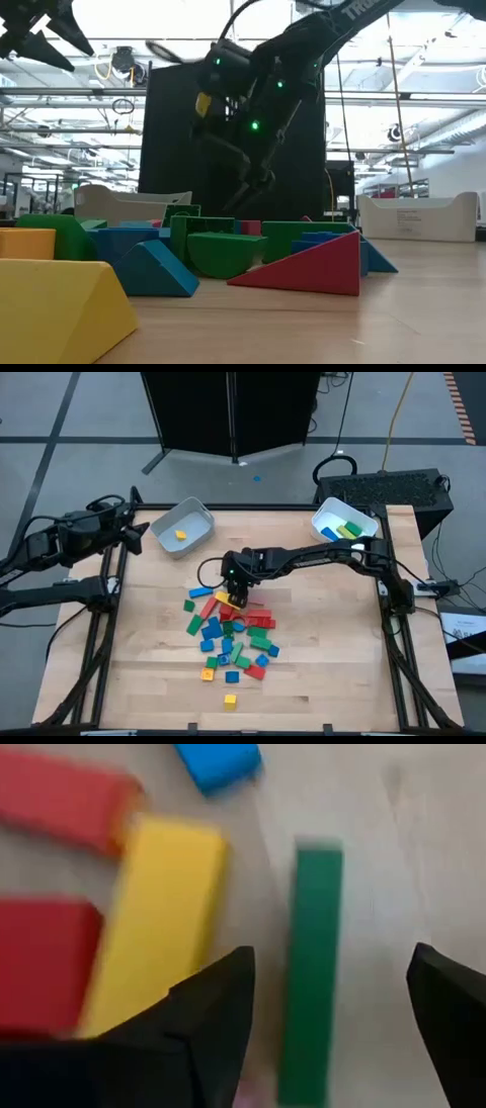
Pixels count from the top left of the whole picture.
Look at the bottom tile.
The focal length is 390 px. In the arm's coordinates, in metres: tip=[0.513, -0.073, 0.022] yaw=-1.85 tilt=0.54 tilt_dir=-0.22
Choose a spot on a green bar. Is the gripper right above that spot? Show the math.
Green bar: at (313, 965)
Spot straight below the gripper: (332, 961)
Offset right in the picture: about -0.006 m
Offset up in the picture: about -0.001 m
Picture right, in the arm's axes = (cos(yaw), sin(yaw)) = (cos(-1.85), sin(-1.85)) = (-0.276, -0.961)
Picture up, in the arm's axes = (-sin(yaw), cos(yaw)) = (0.961, -0.276)
Move = offset right * picture right + offset up * picture up = -0.006 * (-0.276, -0.961) + (-0.001) * (0.961, -0.276) = (0.001, 0.006) m
Goal = tip + move = (0.513, -0.073) + (0.001, 0.006) = (0.514, -0.067) m
Distance to move = sqrt(0.001^2 + 0.006^2) = 0.006 m
Lined up (within 0.02 m)? 0.006 < 0.02, so yes
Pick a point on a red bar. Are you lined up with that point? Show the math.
Red bar: at (23, 792)
Spot straight below the gripper: (332, 961)
Offset right in the picture: about -0.097 m
Offset up in the picture: about 0.052 m
Picture right, in the arm's axes = (cos(yaw), sin(yaw)) = (cos(-1.85), sin(-1.85)) = (-0.276, -0.961)
Picture up, in the arm's axes = (-sin(yaw), cos(yaw)) = (0.961, -0.276)
Move = offset right * picture right + offset up * picture up = -0.097 * (-0.276, -0.961) + 0.052 * (0.961, -0.276) = (0.077, 0.079) m
Goal = tip + move = (0.513, -0.073) + (0.077, 0.079) = (0.590, 0.006) m
Distance to move = sqrt(0.077^2 + 0.079^2) = 0.110 m
Lined up (within 0.02 m)? 0.110 >= 0.02, so no
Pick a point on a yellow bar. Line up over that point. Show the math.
Yellow bar: at (160, 917)
Spot straight below the gripper: (332, 961)
Offset right in the picture: about -0.054 m
Offset up in the picture: about 0.014 m
Picture right, in the arm's axes = (cos(yaw), sin(yaw)) = (cos(-1.85), sin(-1.85)) = (-0.276, -0.961)
Picture up, in the arm's axes = (-sin(yaw), cos(yaw)) = (0.961, -0.276)
Move = offset right * picture right + offset up * picture up = -0.054 * (-0.276, -0.961) + 0.014 * (0.961, -0.276) = (0.028, 0.048) m
Goal = tip + move = (0.513, -0.073) + (0.028, 0.048) = (0.541, -0.025) m
Distance to move = sqrt(0.028^2 + 0.048^2) = 0.056 m
Already lined up (within 0.02 m)? 0.056 >= 0.02, so no
